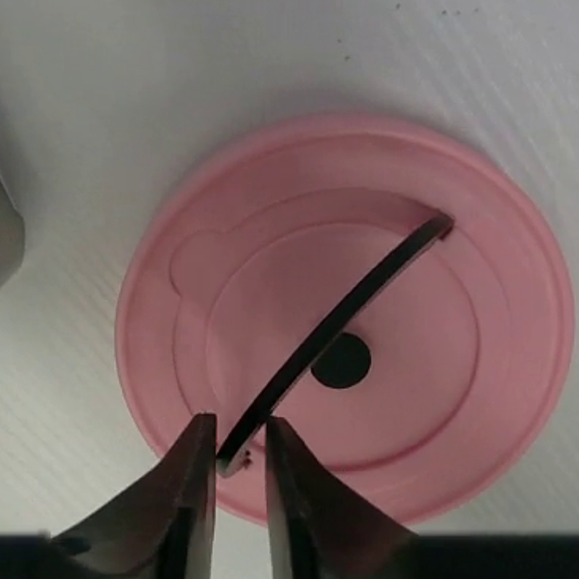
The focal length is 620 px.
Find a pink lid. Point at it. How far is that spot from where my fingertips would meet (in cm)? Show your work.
Where the fingertips would meet: at (240, 432), depth ≈ 14.9 cm
Pink lid: at (270, 232), depth ≈ 15.6 cm
Ahead = object depth - fingertip depth = 15.6 - 14.9 = 0.7 cm
Right of the fingertips ≈ 0.8 cm
Down from the fingertips ≈ -4.9 cm
Distance = sqrt(ahead^2 + right^2 + down^2) = sqrt(0.7^2 + 0.8^2 + (-4.9)^2) = 5.0 cm
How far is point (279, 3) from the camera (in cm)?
14.7
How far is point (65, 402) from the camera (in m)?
0.196
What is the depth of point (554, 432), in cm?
19.3
